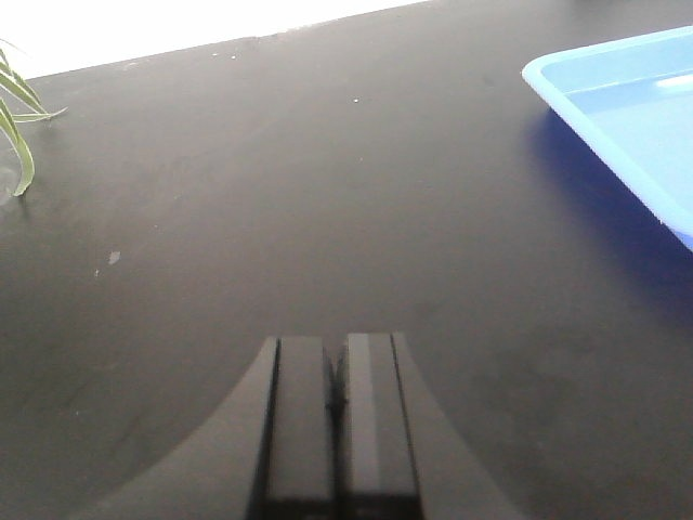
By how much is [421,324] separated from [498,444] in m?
0.075

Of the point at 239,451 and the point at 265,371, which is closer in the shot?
the point at 239,451

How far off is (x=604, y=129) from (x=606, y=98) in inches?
1.99

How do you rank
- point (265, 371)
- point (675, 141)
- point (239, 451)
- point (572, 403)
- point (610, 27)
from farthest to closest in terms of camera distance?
point (610, 27), point (675, 141), point (572, 403), point (265, 371), point (239, 451)

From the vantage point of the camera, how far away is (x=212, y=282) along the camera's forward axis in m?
0.344

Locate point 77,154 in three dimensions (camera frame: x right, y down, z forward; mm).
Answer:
(-263, -85, 544)

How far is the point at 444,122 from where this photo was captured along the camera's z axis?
457 mm

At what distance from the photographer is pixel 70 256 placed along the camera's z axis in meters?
0.398

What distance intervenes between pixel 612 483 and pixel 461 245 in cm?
15.4

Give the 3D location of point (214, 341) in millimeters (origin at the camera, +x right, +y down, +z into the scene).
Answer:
(-69, 59, 302)

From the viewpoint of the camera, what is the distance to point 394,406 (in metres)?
0.088

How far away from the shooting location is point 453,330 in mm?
277

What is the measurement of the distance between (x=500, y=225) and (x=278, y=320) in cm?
15.0

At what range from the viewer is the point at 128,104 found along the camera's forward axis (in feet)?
2.071

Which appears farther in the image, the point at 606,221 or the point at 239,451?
the point at 606,221

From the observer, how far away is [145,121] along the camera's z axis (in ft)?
1.909

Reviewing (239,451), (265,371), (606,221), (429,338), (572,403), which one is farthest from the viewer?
(606,221)

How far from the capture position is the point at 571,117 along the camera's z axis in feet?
1.186

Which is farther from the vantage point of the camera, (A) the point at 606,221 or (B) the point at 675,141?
(B) the point at 675,141

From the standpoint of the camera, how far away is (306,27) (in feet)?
2.468

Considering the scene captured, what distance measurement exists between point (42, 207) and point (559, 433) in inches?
17.23

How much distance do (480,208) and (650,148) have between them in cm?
12.8

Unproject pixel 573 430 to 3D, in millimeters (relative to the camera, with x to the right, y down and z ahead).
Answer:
(99, 81, 225)
